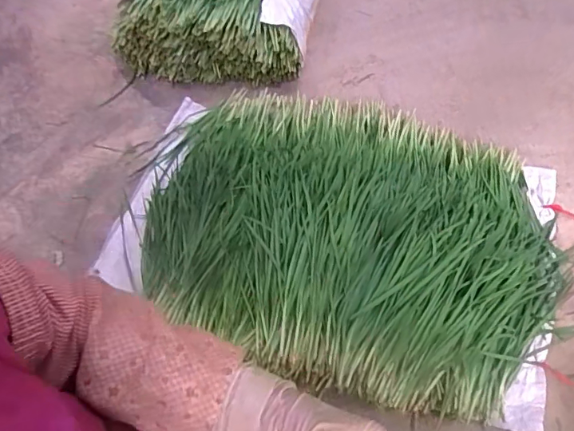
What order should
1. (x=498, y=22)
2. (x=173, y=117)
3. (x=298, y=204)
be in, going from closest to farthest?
1. (x=298, y=204)
2. (x=173, y=117)
3. (x=498, y=22)

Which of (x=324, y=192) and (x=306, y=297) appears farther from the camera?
(x=324, y=192)

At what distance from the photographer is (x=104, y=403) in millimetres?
360

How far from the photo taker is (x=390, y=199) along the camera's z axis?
83.1 centimetres

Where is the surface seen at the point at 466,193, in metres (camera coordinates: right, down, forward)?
(0.350, -0.043, 0.871)

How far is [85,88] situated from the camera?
4.034 ft

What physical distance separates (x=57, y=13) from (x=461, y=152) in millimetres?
1104

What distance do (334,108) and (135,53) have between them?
0.537 m

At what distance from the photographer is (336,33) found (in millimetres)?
1294

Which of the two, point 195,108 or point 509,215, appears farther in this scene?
point 195,108

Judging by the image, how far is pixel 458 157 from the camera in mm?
941

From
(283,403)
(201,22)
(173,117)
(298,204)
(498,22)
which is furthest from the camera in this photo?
(498,22)

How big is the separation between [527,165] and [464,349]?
1.667 ft

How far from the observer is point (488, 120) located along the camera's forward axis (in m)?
1.121

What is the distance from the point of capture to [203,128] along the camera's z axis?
43.41 inches

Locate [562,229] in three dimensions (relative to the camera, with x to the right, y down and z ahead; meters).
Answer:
(0.577, 0.029, 0.923)

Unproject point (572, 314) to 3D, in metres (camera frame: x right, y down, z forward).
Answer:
(0.549, 0.190, 0.852)

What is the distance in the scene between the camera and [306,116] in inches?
38.36

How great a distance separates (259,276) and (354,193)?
0.735 feet

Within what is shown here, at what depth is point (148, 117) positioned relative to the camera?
118.7cm

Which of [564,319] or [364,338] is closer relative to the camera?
[364,338]

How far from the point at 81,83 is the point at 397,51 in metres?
0.837

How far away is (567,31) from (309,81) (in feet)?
2.477
